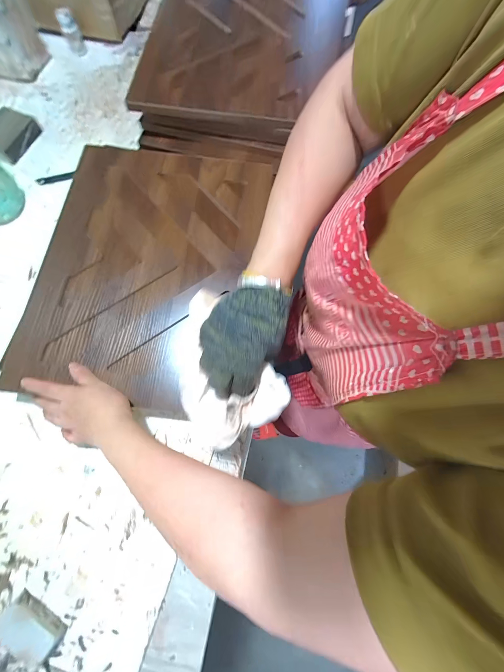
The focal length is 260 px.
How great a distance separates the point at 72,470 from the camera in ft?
1.116

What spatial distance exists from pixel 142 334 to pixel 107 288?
9.3 centimetres

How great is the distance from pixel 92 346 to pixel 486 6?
0.453 meters

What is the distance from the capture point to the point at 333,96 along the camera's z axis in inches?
10.06

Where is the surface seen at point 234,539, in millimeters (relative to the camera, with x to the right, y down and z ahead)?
(-12, 137, 165)

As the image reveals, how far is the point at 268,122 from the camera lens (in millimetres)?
445

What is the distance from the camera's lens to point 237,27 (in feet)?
1.684

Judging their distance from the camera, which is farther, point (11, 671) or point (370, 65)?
point (11, 671)

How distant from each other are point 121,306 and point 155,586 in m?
0.370

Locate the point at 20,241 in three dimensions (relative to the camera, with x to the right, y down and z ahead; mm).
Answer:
(-404, -164, 449)

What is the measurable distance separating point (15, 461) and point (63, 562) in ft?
0.481

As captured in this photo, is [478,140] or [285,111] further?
[285,111]

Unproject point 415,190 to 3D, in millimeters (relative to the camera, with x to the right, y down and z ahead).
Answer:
(110, -97, 178)

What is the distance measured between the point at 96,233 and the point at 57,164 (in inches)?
10.43

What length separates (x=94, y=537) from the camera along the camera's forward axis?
0.318 metres

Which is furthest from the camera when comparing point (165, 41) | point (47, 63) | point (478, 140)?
point (47, 63)

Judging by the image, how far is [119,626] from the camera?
0.958 ft

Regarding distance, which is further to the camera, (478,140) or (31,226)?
(31,226)

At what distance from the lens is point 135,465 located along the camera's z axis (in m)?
0.229

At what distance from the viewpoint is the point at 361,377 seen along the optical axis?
0.634 feet

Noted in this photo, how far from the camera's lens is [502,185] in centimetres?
14.3

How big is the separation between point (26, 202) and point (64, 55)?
412mm

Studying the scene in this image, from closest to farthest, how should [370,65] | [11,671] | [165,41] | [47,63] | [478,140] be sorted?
[478,140] → [370,65] → [11,671] → [165,41] → [47,63]
